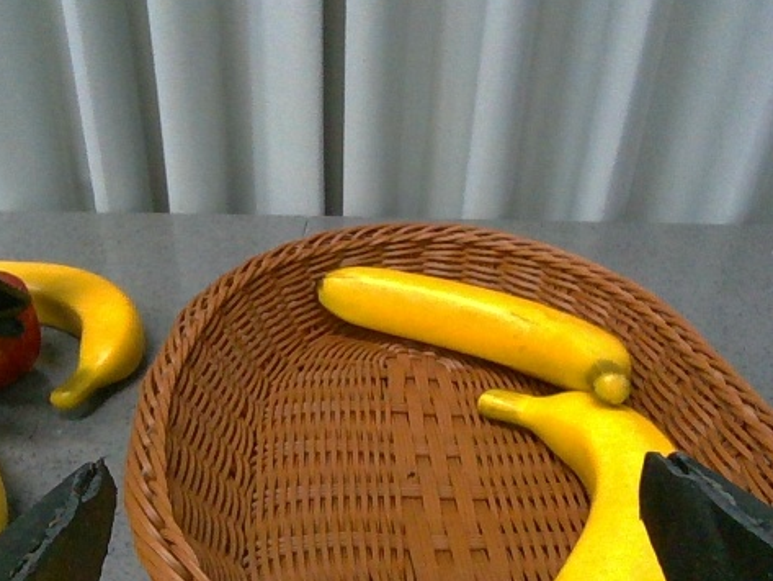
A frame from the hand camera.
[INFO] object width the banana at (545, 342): 3.8 cm.
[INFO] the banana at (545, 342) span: 17.7 cm.
